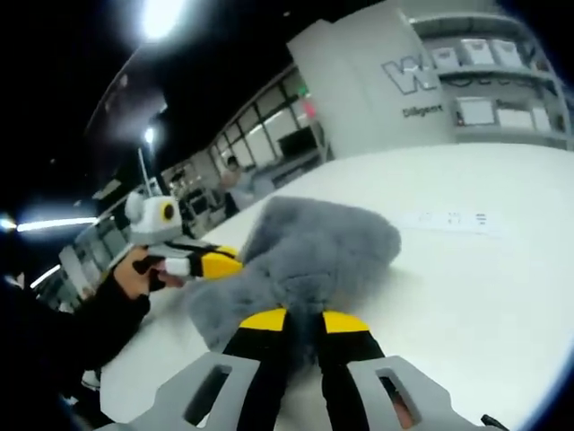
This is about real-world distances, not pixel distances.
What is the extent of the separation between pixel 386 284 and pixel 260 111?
16.099 ft

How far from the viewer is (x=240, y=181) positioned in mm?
2632

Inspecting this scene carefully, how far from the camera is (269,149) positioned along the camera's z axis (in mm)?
4538

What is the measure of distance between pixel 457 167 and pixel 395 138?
2381mm

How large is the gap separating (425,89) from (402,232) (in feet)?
7.910

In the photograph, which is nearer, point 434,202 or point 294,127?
point 434,202

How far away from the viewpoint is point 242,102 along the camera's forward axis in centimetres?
400.1

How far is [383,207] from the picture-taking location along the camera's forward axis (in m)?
0.314

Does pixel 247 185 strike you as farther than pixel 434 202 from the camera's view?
Yes

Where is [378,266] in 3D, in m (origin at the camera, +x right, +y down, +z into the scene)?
(0.074, 0.039, 0.163)

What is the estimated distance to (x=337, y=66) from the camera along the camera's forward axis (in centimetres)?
214.4

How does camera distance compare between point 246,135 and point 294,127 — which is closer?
point 294,127

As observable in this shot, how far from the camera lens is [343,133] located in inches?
114.13

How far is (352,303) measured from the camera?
0.542ft

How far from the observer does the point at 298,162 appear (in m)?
2.636

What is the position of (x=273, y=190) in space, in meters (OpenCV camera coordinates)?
(-0.325, -0.421, 2.351)

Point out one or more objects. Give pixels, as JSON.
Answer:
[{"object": "fluffy cloth", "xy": [314, 250]}]

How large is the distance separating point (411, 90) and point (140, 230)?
2650 mm
